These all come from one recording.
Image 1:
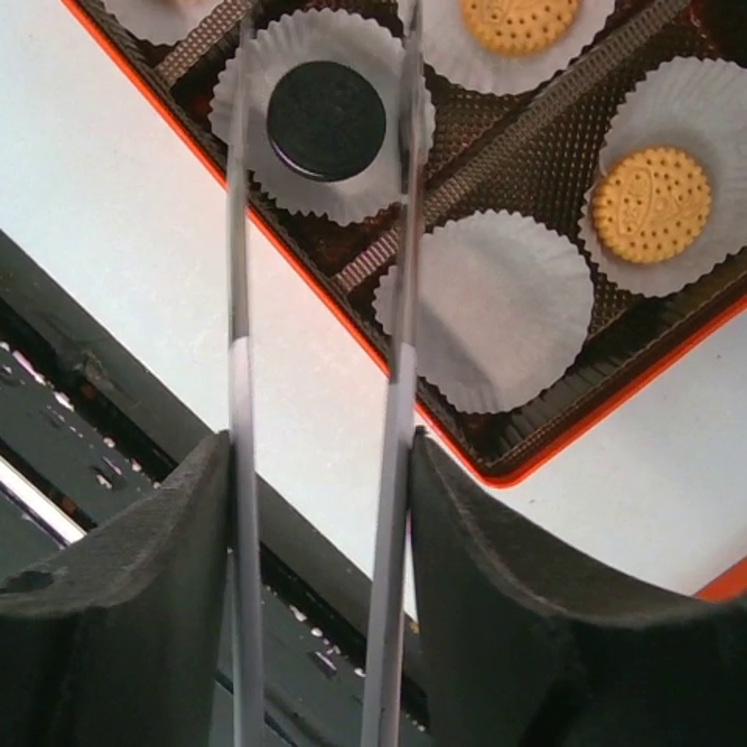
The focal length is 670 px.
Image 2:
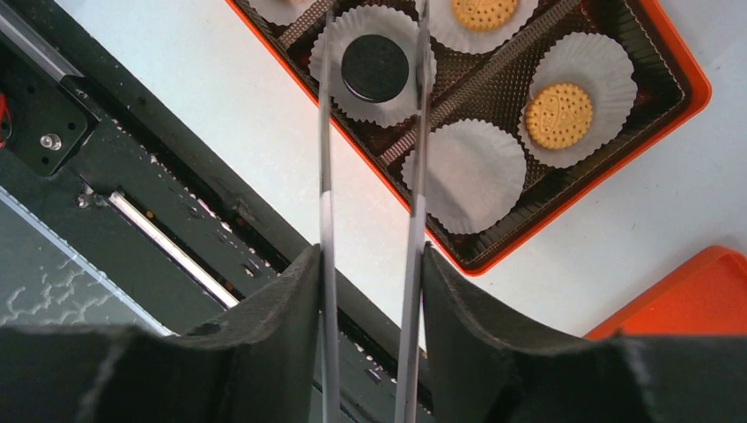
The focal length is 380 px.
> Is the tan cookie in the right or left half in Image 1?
right
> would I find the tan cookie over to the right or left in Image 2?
right
